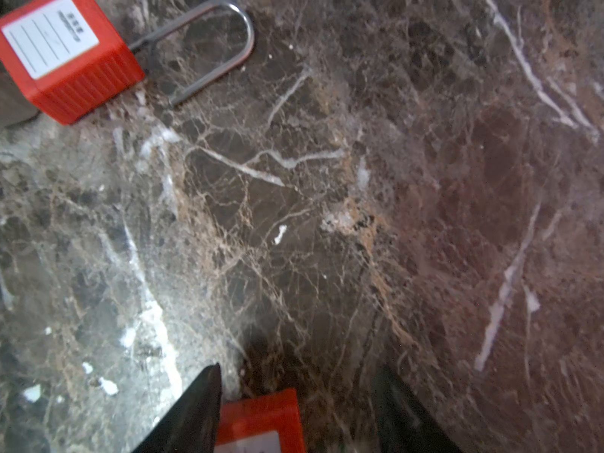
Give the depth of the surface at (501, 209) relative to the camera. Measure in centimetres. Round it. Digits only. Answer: 13
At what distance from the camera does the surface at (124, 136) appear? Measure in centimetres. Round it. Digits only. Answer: 12
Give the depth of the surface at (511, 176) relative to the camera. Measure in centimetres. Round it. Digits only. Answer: 14
